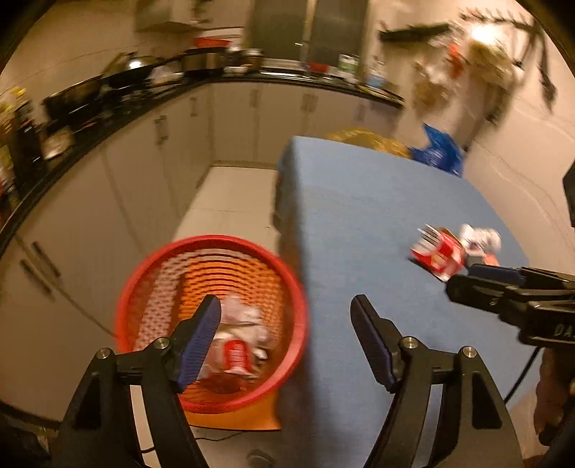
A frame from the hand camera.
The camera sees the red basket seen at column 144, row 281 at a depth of 0.225m.
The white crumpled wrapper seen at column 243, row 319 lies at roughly 0.242m from the camera.
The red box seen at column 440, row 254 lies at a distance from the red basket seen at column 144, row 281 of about 0.405m.
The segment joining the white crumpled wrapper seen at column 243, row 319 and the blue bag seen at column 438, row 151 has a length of 1.072m.
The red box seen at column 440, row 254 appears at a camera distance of 0.270m.
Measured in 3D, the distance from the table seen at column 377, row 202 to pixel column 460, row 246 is 0.178m.
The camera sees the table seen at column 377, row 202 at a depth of 0.392m.
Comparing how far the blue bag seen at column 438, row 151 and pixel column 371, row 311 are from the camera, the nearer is pixel column 371, row 311.
